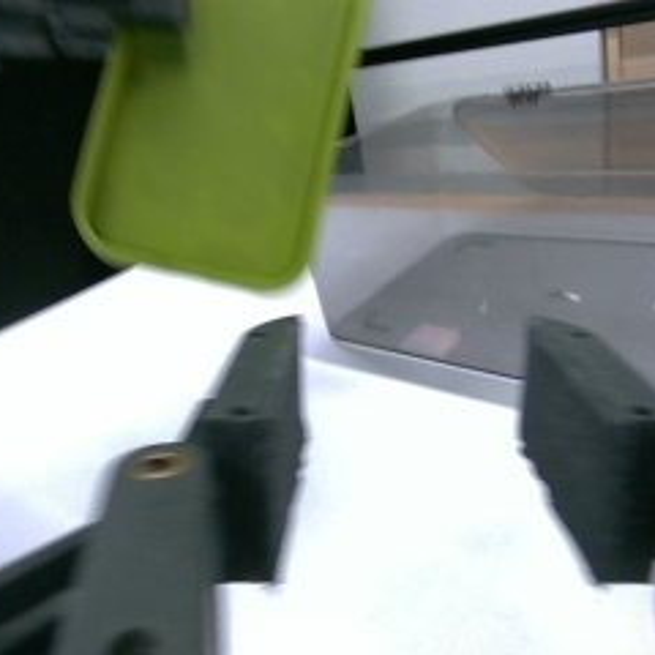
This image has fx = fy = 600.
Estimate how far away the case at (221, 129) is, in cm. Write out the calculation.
Physical span ≈ 7.7 cm
Edge pixels: (95, 107), (334, 150)
Span in the image = sqrt((334 - 95)^2 + (150 - 107)^2) = 243 px
Distance = focal length * physical span / span in the image = 600 * 7.7 / 243 = 19.0 cm
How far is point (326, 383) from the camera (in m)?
0.307
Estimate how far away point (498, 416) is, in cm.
25.4
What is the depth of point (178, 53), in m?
0.190
